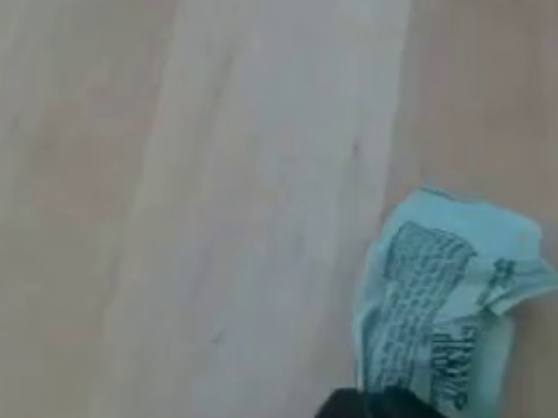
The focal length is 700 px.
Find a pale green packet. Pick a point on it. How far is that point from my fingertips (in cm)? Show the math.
Where the fingertips would meet: at (366, 412), depth ≈ 11.0 cm
Pale green packet: at (455, 261), depth ≈ 11.0 cm
Forward = object depth - fingertip depth = 11.0 - 11.0 = 0.0 cm
Right of the fingertips ≈ 1.4 cm
Down from the fingertips ≈ -2.3 cm
Straight-line distance = √(forward² + right² + down²) = √(0.0² + 1.4² + (-2.3)²) = 2.7 cm
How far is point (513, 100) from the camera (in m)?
0.121
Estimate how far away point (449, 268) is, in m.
0.110
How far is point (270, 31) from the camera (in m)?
0.132
